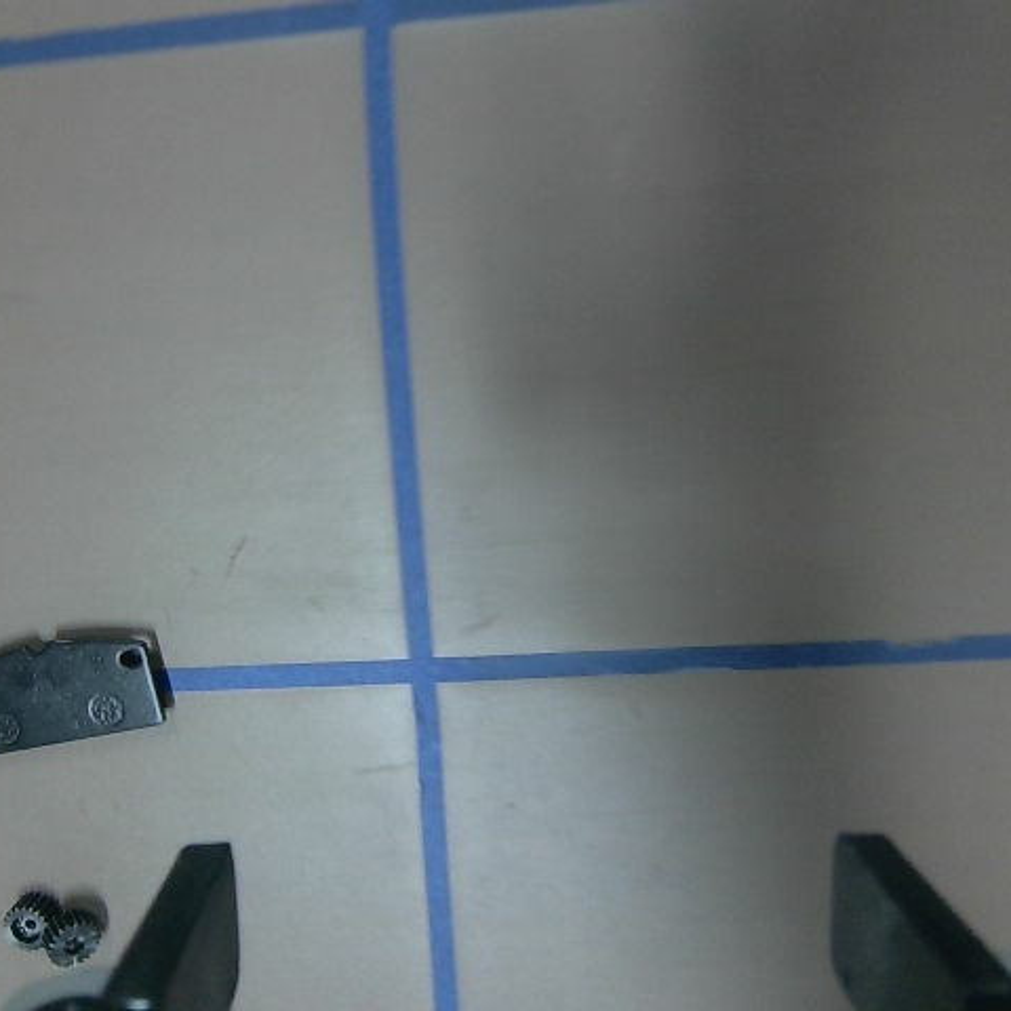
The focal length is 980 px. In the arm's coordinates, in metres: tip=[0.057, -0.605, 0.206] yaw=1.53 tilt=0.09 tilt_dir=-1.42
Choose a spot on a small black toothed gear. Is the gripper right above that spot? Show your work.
Small black toothed gear: pixel (28, 921)
Spot straight below the gripper: (536, 583)
Error right in the image ≈ -0.219 m
Error up in the image ≈ -0.146 m
Image right, in the arm's axes = (cos(yaw), sin(yaw)) = (cos(1.53), sin(1.53)) = (0.041, 0.999)
Image up, in the arm's axes = (-sin(yaw), cos(yaw)) = (-0.999, 0.041)
Move = error right × image right + error up × image up = -0.219 × (0.041, 0.999) + (-0.146) × (-0.999, 0.041) = (0.137, -0.225) m
Goal = tip + move = (0.057, -0.605) + (0.137, -0.225) = (0.194, -0.830) m
Distance to move = √(0.137² + (-0.225)²) = 0.263 m
Lined up (within 0.02 m)? 0.263 ≥ 0.02, so no
